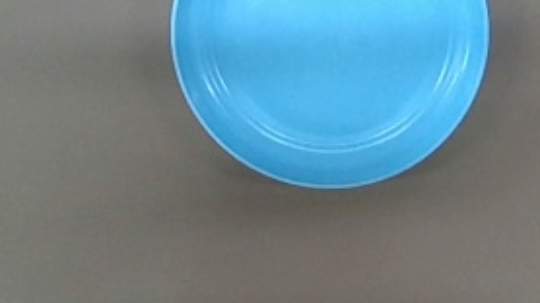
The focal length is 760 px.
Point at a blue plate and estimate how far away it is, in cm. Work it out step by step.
Location: (331, 30)
Opposite edges: (169, 32), (490, 32)
Size in the image = 490 - 169 = 321 px
Actual size ≈ 19.8 cm
Distance from the camera = focal length * actual size / size in the image = 760 * 19.8 / 321 = 46.9 cm
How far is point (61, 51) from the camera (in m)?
0.48
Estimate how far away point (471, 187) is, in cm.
51.7
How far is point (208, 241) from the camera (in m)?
0.52
